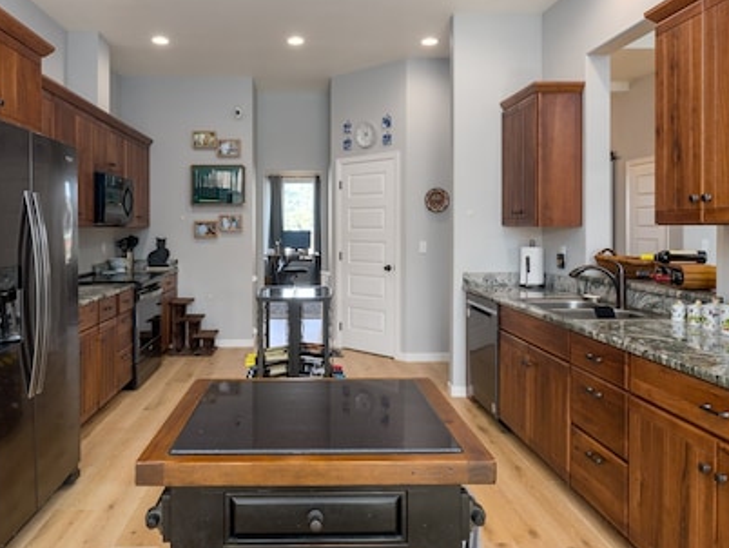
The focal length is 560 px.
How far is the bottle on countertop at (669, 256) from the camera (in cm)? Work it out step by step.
Edge pixels: (633, 256), (707, 257)
Real size ≈ 42.0 cm
Size in pixels = √((707 − 633)² + (257 − 256)²) = 74 px
Depth = focal length × real size / size in pixels = 560 × 42.0 / 74 = 317.8 cm
